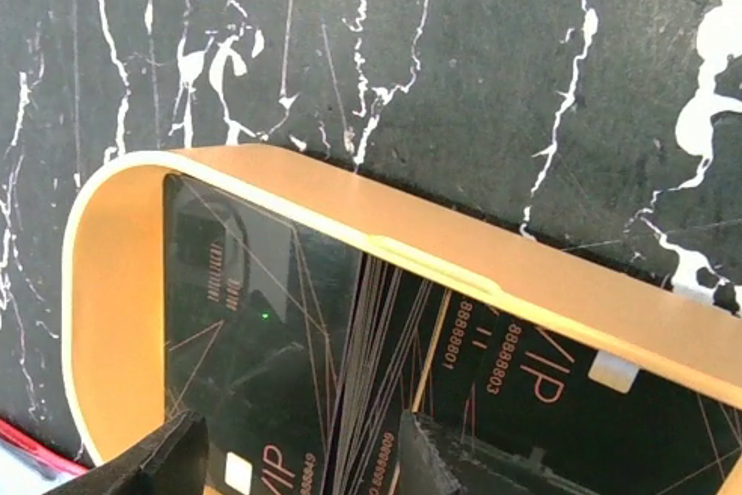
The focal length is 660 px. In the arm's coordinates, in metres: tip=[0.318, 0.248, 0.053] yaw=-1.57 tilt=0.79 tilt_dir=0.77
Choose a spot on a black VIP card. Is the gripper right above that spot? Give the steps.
Black VIP card: at (258, 275)
Going straight down, the gripper lands at: (318, 411)
Offset right in the picture ≈ -0.015 m
Offset up in the picture ≈ 0.031 m
Picture right, in the arm's axes = (cos(yaw), sin(yaw)) = (cos(-1.57), sin(-1.57)) = (0.001, -1.000)
Picture up, in the arm's axes = (-sin(yaw), cos(yaw)) = (1.000, 0.001)
Move = offset right × picture right + offset up × picture up = -0.015 × (0.001, -1.000) + 0.031 × (1.000, 0.001) = (0.031, 0.015) m
Target = tip + move = (0.318, 0.248) + (0.031, 0.015) = (0.349, 0.263) m
Length of the move = √(0.031² + 0.015²) = 0.034 m
Lined up (within 0.02 m)? 0.034 ≥ 0.02, so no
